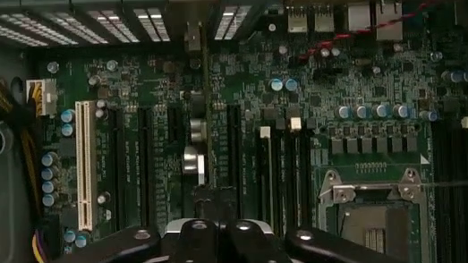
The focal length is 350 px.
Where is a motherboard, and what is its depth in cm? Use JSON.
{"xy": [315, 138], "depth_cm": 24.4}
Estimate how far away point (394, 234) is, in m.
0.241
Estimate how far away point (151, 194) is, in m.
0.243
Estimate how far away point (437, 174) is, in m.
0.243
